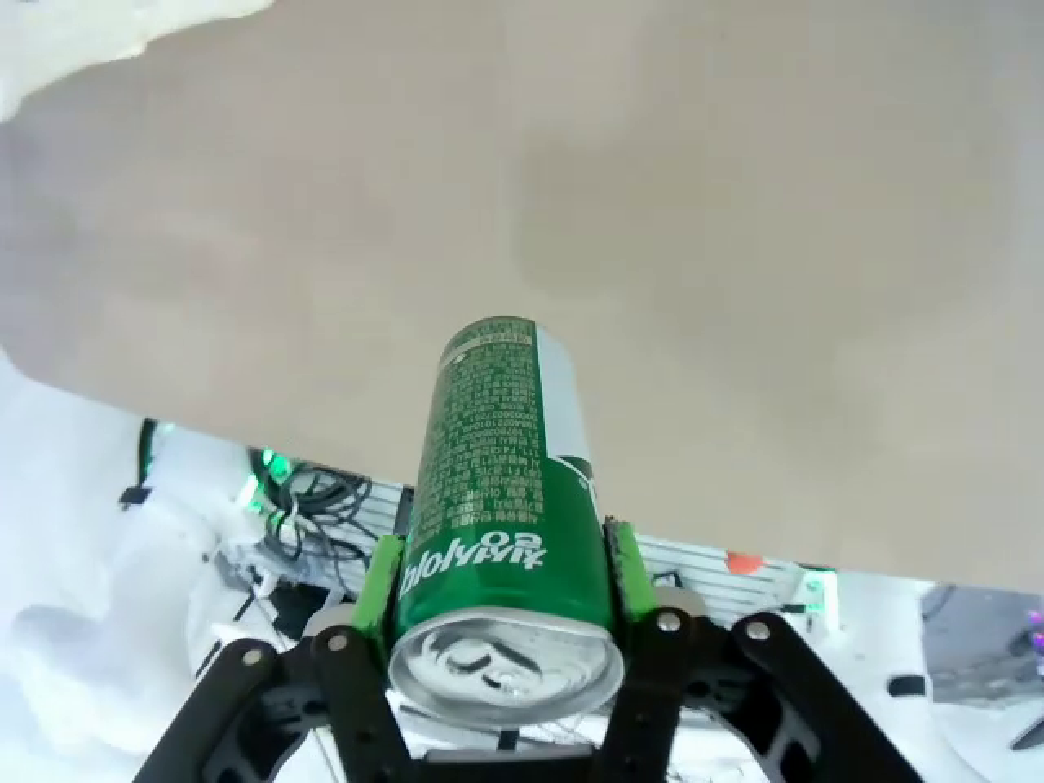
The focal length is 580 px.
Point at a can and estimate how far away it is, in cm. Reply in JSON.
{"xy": [506, 645], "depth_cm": 10.5}
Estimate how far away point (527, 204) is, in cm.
28.1
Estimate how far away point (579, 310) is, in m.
0.32
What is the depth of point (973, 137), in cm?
20.3
